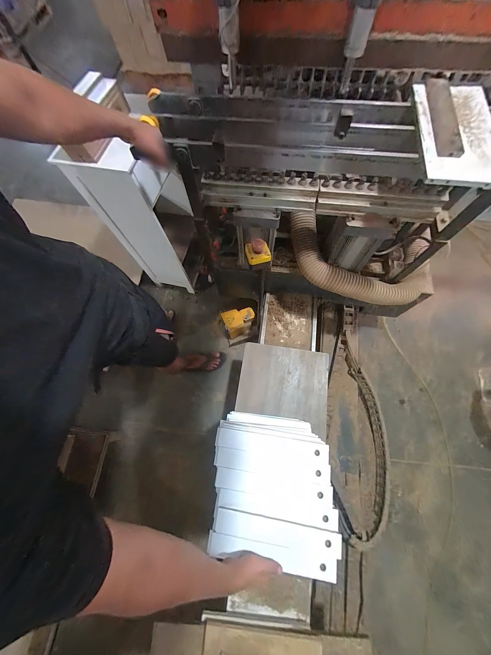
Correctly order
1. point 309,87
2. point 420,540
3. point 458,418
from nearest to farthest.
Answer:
point 309,87 → point 420,540 → point 458,418

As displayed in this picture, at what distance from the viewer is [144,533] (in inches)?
12.66

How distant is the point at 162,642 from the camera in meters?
0.703

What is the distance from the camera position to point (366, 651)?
67.2cm

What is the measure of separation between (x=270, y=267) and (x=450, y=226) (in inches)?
23.65

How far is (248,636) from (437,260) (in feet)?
6.453

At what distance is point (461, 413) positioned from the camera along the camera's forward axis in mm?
1197

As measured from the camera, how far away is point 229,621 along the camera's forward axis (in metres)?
0.722

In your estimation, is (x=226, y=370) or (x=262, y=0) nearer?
(x=262, y=0)

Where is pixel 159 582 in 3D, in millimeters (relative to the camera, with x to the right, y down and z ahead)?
(-118, 353, 309)

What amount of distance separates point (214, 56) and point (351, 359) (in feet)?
4.219

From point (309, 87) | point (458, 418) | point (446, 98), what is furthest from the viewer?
point (458, 418)

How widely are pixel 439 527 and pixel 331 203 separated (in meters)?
1.565

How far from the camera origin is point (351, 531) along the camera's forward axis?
3.286ft

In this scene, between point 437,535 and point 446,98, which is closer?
point 446,98

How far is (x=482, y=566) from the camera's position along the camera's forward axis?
1.027 metres

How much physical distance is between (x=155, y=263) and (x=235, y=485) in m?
1.220

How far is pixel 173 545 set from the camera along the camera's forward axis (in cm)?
35.4

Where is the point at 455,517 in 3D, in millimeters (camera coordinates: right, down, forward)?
(1055, 953, 1124)

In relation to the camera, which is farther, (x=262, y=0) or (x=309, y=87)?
(x=309, y=87)

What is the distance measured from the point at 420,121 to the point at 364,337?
1.131 meters

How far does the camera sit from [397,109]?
1.878ft

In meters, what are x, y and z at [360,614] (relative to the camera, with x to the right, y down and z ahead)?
(0.495, 1.238, 0.964)
